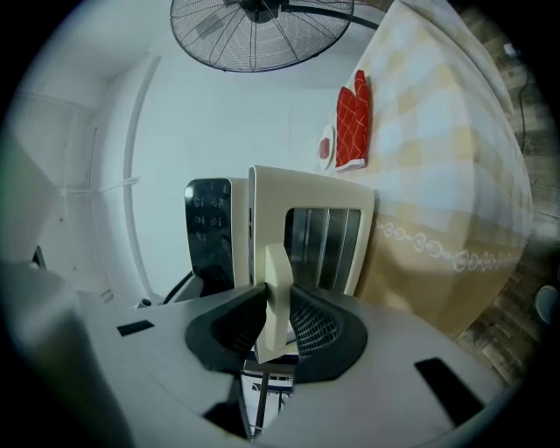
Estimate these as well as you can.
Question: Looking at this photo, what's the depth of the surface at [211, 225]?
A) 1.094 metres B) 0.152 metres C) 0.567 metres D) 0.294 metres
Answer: B

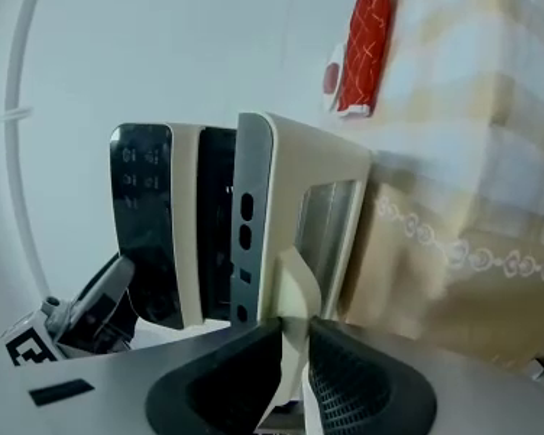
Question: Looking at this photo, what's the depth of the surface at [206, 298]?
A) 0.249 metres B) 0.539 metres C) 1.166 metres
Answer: A

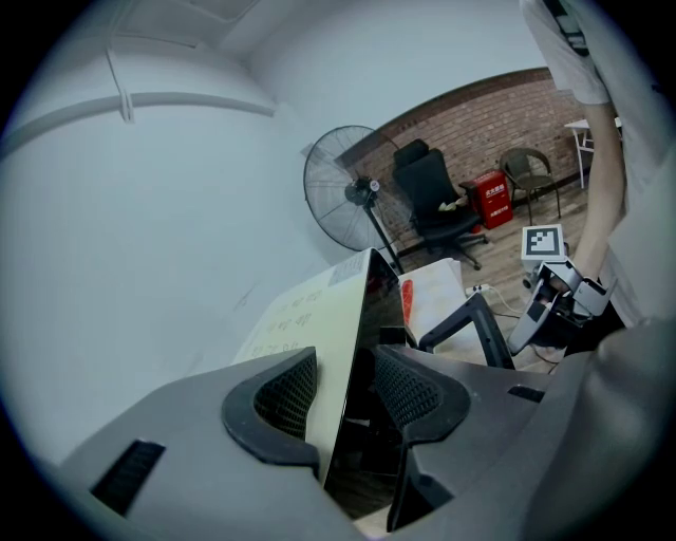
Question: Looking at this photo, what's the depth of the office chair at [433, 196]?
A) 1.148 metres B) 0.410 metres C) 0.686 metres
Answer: A

